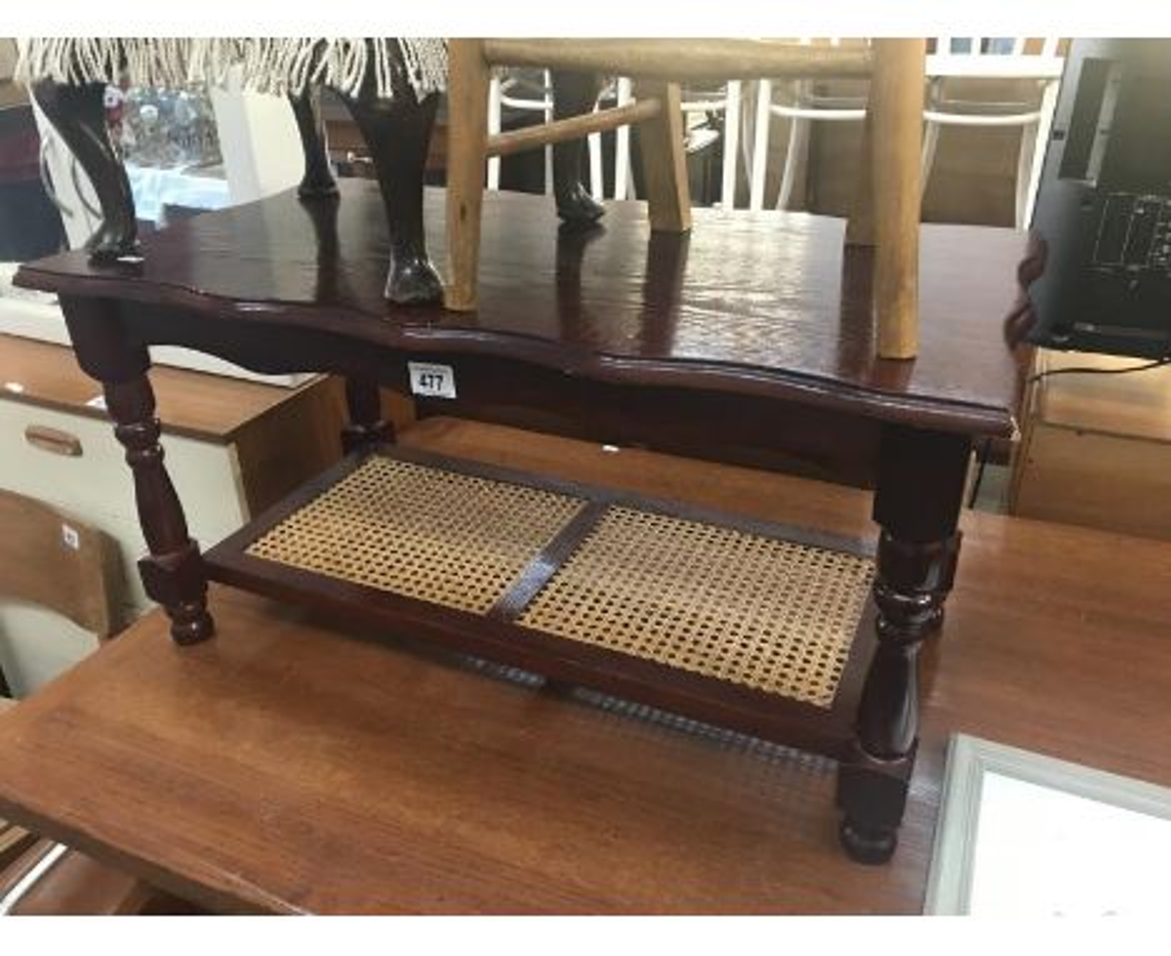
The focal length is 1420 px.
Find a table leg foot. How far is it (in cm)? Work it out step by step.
Pixel: (871, 804)
Edge pixels: (864, 862), (879, 759)
Size in pixels = sqrt((879 - 864)^2 + (862 - 759)^2) = 104 px
True size: about 8.3 cm
Distance from the camera = focal length * true size / size in pixels = 1420 * 8.3 / 104 = 113.3 cm
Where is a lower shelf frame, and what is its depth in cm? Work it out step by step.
Pixel: (549, 646)
Edge pixels: (238, 531), (859, 686)
Size in pixels = sqrt((859 - 238)^2 + (686 - 531)^2) = 640 px
True size: about 55.5 cm
Distance from the camera = focal length * true size / size in pixels = 1420 * 55.5 / 640 = 123.1 cm
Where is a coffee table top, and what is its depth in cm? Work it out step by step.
Pixel: (611, 301)
Edge pixels: (33, 264), (1002, 331)
Size in pixels = sqrt((1002 - 33)^2 + (331 - 264)^2) = 971 px
True size: about 78.4 cm
Distance from the camera = focal length * true size / size in pixels = 1420 * 78.4 / 971 = 114.7 cm
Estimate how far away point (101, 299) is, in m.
1.24
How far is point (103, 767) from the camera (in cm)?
128.5
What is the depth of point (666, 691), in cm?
117.7
